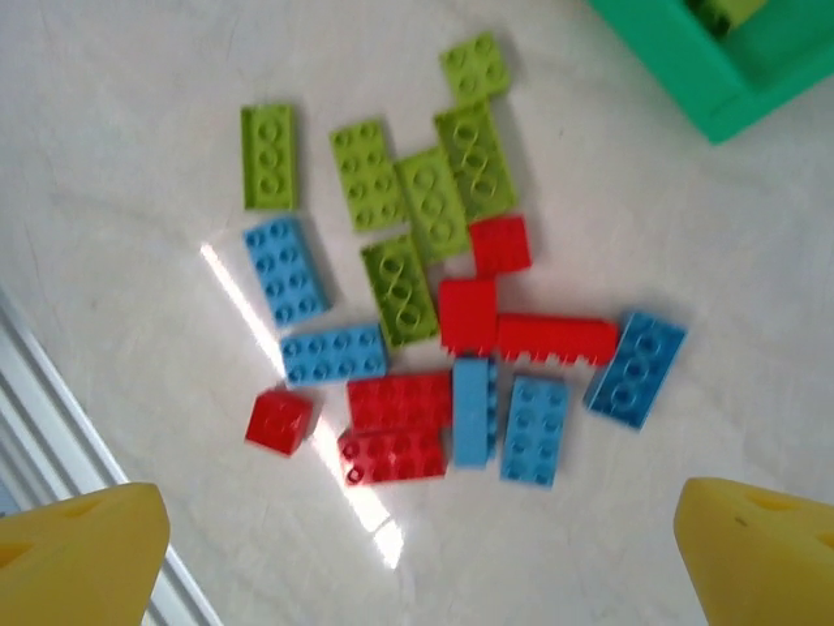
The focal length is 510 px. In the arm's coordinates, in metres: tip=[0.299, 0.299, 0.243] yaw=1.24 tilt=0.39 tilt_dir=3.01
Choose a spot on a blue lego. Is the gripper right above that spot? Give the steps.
Blue lego: pixel (540, 398)
Spot straight below the gripper: (446, 350)
Gap right in the image ≈ 0.055 m
Gap up in the image ≈ -0.030 m
Image right, in the arm's axes = (cos(yaw), sin(yaw)) = (cos(1.24), sin(1.24)) = (0.325, 0.946)
Image up, in the arm's axes = (-sin(yaw), cos(yaw)) = (-0.946, 0.325)
Move = gap right × image right + gap up × image up = 0.055 × (0.325, 0.946) + (-0.030) × (-0.946, 0.325) = (0.046, 0.042) m
Target = tip + move = (0.299, 0.299) + (0.046, 0.042) = (0.345, 0.341) m
Distance to move = √(0.046² + 0.042²) = 0.062 m
Lined up (within 0.02 m)? 0.062 ≥ 0.02, so no
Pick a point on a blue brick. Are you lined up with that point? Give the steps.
Blue brick: pixel (623, 390)
Spot straight below the gripper: (446, 350)
Gap right in the image ≈ 0.100 m
Gap up in the image ≈ -0.025 m
Image right, in the arm's axes = (cos(yaw), sin(yaw)) = (cos(1.24), sin(1.24)) = (0.325, 0.946)
Image up, in the arm's axes = (-sin(yaw), cos(yaw)) = (-0.946, 0.325)
Move = gap right × image right + gap up × image up = 0.100 × (0.325, 0.946) + (-0.025) × (-0.946, 0.325) = (0.056, 0.086) m
Target = tip + move = (0.299, 0.299) + (0.056, 0.086) = (0.355, 0.385) m
Distance to move = √(0.056² + 0.086²) = 0.103 m
Lined up (within 0.02 m)? 0.103 ≥ 0.02, so no
